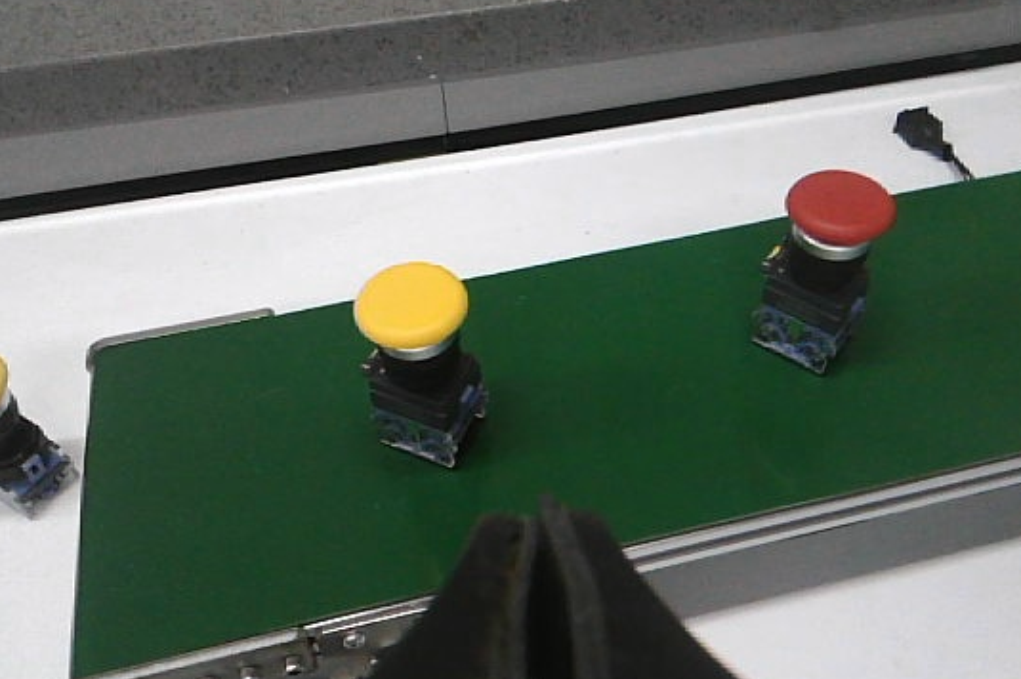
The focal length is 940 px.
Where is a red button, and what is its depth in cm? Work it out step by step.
Position in the image: (838, 206)
Edges: (787, 207), (895, 207)
Apparent span = 895 - 787 = 108 px
Actual span ≈ 3.8 cm
Depth = focal length * actual span / apparent span = 940 * 3.8 / 108 = 33.1 cm
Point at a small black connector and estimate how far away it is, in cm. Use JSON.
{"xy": [918, 126], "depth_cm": 58.5}
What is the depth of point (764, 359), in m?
0.391
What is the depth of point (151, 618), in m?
0.322
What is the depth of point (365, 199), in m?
0.570
